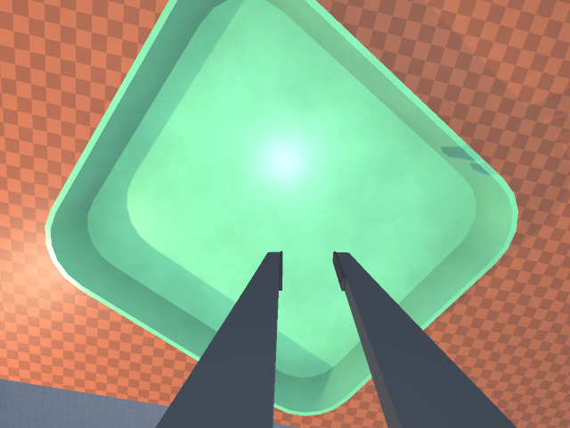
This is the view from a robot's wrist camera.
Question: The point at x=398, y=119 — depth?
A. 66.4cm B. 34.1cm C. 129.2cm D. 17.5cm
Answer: D.

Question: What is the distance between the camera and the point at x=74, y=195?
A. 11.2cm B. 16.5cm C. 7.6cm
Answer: B.

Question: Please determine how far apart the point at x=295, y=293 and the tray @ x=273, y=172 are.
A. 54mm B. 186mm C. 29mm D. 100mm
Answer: D.

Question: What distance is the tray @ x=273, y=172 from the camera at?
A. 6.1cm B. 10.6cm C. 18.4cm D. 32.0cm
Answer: C.

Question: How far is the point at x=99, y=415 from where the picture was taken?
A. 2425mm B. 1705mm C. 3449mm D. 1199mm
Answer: D.

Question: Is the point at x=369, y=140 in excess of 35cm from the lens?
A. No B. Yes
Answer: A.

